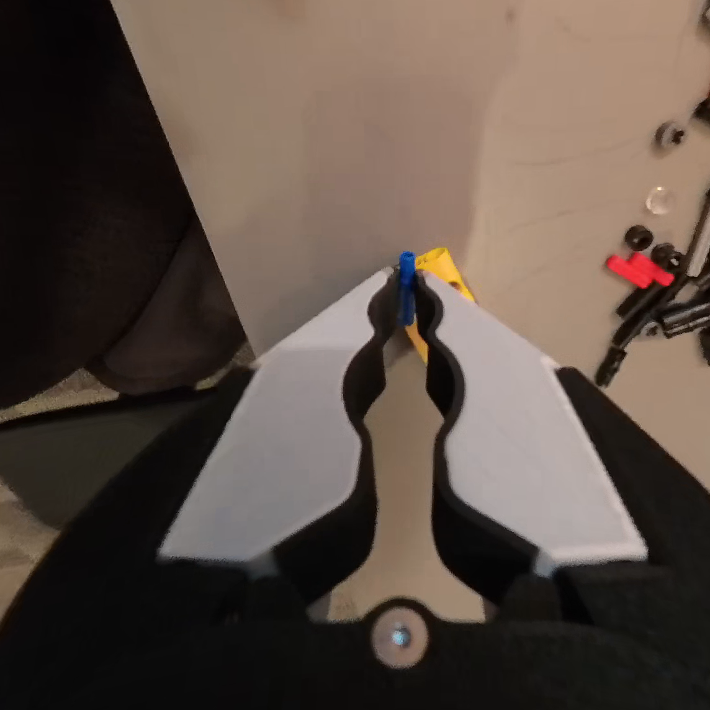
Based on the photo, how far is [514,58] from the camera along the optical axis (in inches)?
4.75

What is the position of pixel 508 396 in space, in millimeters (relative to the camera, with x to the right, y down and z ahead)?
(29, 7, 87)

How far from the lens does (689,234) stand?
14.3 cm

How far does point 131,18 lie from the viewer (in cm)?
12.5

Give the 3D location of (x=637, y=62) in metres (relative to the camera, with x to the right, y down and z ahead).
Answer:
(0.075, -0.077, 0.118)

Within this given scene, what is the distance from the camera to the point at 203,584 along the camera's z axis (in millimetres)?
66

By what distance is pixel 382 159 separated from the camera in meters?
0.139

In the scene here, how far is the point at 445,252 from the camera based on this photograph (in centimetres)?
15.0

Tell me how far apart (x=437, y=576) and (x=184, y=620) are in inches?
8.61

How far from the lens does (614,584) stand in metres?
0.059

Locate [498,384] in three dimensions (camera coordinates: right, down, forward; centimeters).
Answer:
(2.7, 0.5, 9.0)

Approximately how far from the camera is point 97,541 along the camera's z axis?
0.072 metres

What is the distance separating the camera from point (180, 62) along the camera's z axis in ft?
0.427
